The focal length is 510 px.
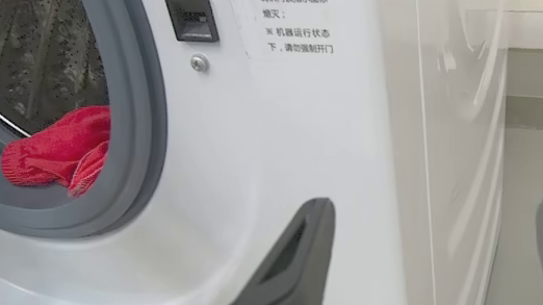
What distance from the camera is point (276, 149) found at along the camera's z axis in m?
0.246

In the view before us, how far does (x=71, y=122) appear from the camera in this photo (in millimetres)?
475

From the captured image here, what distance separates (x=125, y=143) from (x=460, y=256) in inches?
9.83

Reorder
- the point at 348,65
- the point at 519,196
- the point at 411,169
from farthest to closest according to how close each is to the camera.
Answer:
the point at 519,196
the point at 411,169
the point at 348,65

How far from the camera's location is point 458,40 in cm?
30.1

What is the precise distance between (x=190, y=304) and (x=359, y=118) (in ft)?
0.662

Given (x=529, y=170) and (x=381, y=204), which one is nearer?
(x=381, y=204)

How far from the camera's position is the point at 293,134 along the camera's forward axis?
0.773ft

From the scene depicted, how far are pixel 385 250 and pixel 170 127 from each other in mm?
135

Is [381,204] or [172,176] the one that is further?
[172,176]

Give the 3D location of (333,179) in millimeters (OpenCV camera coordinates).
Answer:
(28, 13, 239)

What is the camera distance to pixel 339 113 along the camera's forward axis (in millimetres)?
218

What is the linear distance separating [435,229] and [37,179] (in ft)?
1.043

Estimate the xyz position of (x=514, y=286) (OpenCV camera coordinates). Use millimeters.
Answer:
(299, 173, 597)

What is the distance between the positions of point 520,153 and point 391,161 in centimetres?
69.5

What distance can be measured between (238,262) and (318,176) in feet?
0.296

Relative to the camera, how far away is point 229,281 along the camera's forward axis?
0.316 m

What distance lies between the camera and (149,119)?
0.302m

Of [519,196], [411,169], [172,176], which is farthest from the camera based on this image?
[519,196]

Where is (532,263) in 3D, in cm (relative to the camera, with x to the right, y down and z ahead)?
(33.5, 15.0, 61.7)

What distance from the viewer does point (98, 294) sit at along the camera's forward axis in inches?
16.87

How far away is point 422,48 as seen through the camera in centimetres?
23.7

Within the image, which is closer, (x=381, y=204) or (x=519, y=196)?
(x=381, y=204)
